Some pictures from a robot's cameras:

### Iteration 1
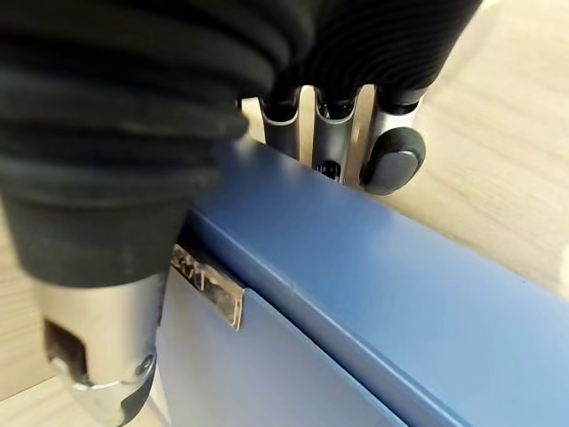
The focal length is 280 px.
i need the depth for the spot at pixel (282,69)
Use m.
0.065

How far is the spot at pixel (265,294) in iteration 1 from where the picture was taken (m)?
0.072


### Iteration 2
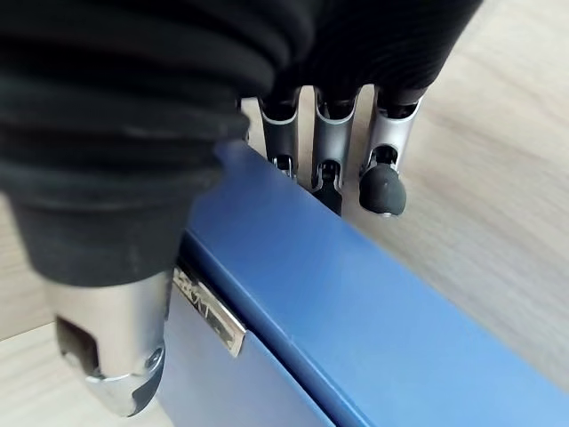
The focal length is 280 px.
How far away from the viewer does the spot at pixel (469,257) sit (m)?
0.152

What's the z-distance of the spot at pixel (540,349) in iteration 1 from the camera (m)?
0.064

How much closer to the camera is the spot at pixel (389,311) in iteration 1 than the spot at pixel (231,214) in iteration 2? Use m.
0.028


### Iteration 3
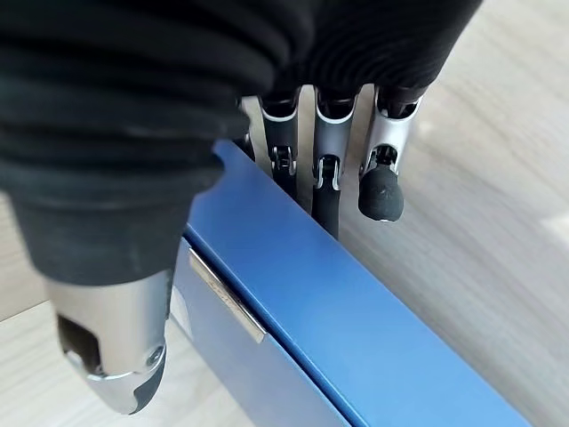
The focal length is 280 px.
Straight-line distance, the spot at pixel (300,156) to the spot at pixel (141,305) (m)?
0.155

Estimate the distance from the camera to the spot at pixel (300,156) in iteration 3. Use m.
0.199

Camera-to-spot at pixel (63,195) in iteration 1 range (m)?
0.047

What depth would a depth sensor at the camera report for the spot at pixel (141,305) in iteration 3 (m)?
0.070

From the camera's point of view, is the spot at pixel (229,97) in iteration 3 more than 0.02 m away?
yes

